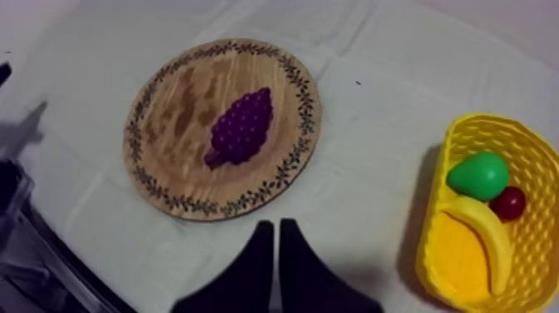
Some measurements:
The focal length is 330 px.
Compute the depth of the grapes in camera coordinates.
It's about 40.4 cm away.
Would you mind estimating how wide the grapes is?
Just about 6.3 cm.
What size is the grapes along its longest edge?
It's about 12.3 cm long.
